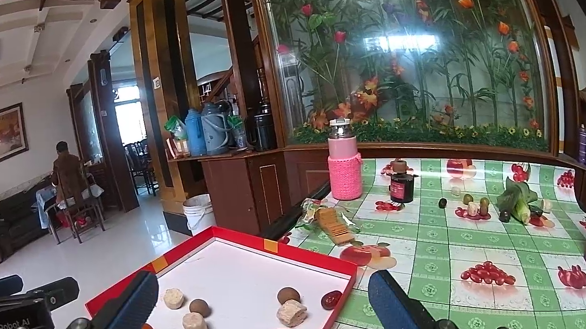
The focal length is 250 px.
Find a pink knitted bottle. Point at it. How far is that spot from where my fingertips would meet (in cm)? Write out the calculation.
Where the fingertips would meet: pixel (264, 270), depth ≈ 12.9 cm
Pink knitted bottle: pixel (345, 160), depth ≈ 52.7 cm
Forward = object depth - fingertip depth = 52.7 - 12.9 = 39.8 cm
Right of the fingertips ≈ 18.2 cm
Down from the fingertips ≈ -12.9 cm
Distance = sqrt(forward^2 + right^2 + down^2) = sqrt(39.8^2 + 18.2^2 + (-12.9)^2) = 45.6 cm
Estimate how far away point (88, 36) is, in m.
2.407
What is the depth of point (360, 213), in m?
0.489
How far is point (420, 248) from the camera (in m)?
0.331
